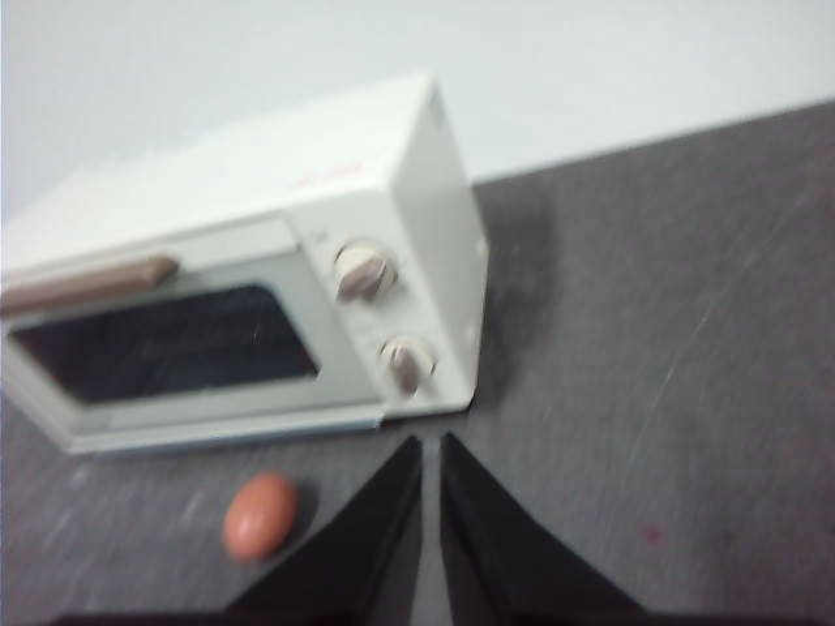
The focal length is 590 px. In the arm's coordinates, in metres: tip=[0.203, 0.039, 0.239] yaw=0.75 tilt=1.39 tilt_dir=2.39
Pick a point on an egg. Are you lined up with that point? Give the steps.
Egg: at (262, 515)
Going straight down, the gripper lands: below the image
Offset right in the image ≈ -0.173 m
Offset up in the image ≈ 0.161 m
Image right, in the arm's axes = (cos(yaw), sin(yaw)) = (cos(0.75), sin(0.75)) = (0.732, 0.682)
Image up, in the arm's axes = (-sin(yaw), cos(yaw)) = (-0.682, 0.732)
Move = offset right × image right + offset up × image up = -0.173 × (0.732, 0.682) + 0.161 × (-0.682, 0.732) = (-0.236, 0.000) m
New position = tip + move = (0.203, 0.039) + (-0.236, 0.000) = (-0.033, 0.039) m
Distance to move = √((-0.236)² + 0.000²) = 0.236 m
Lined up (within 0.02 m)? 0.236 ≥ 0.02, so no
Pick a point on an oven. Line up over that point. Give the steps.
Oven: at (262, 274)
Going straight down, the gripper lands: below the image
Offset right in the image ≈ -0.123 m
Offset up in the image ≈ 0.228 m
Image right, in the arm's axes = (cos(yaw), sin(yaw)) = (cos(0.75), sin(0.75)) = (0.732, 0.682)
Image up, in the arm's axes = (-sin(yaw), cos(yaw)) = (-0.682, 0.732)
Move = offset right × image right + offset up × image up = -0.123 × (0.732, 0.682) + 0.228 × (-0.682, 0.732) = (-0.246, 0.083) m
New position = tip + move = (0.203, 0.039) + (-0.246, 0.083) = (-0.043, 0.122) m
Distance to move = √((-0.246)² + 0.083²) = 0.260 m
Already lined up (within 0.02 m)? 0.260 ≥ 0.02, so no
